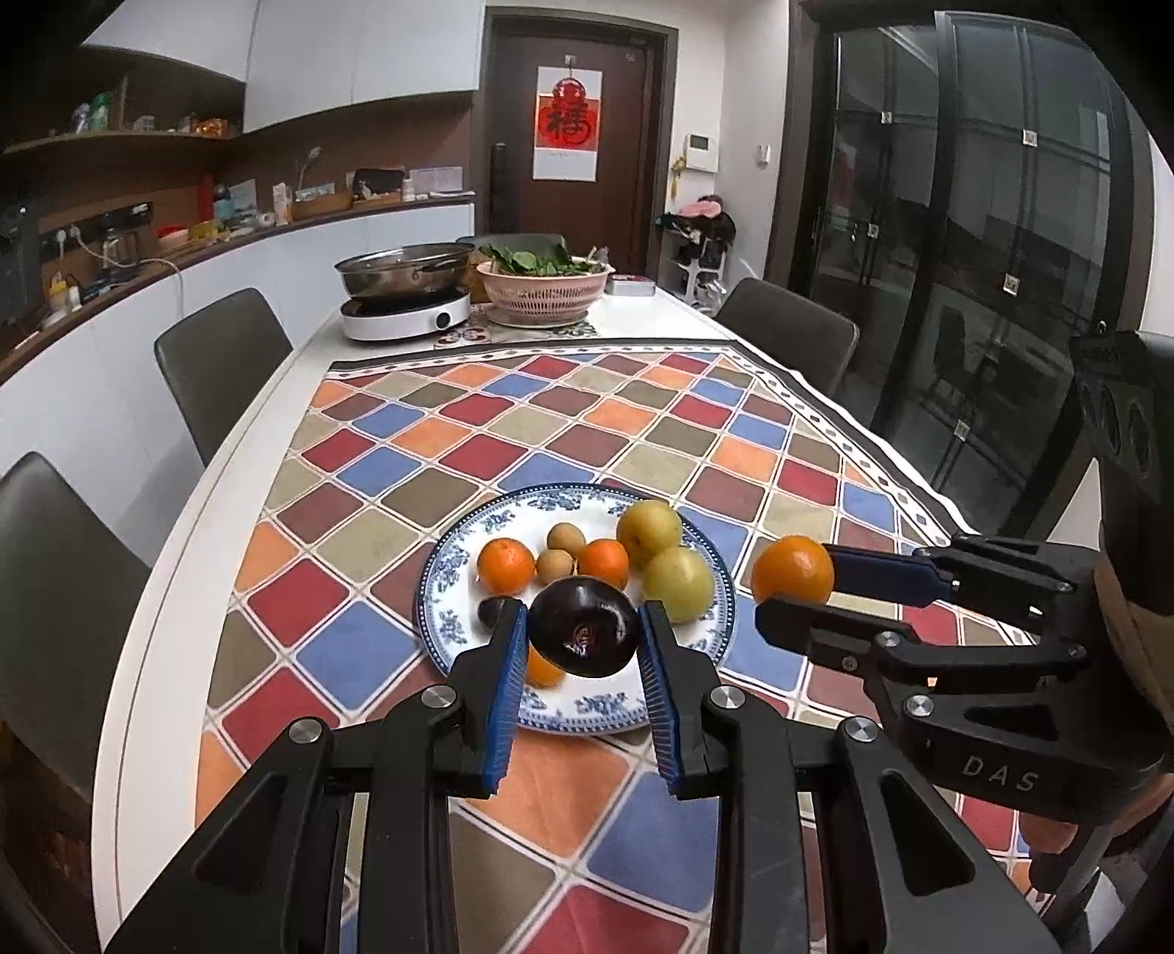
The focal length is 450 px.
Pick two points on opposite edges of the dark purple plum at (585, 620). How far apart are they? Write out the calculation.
Physical span ≈ 2.6 cm
Opposite edges: (566, 672), (601, 581)
Span in pixels = sqrt((601 - 566)^2 + (672 - 581)^2) = 97 px
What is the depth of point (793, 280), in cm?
168.2
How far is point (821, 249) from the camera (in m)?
1.51
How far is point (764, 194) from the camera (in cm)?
157.2
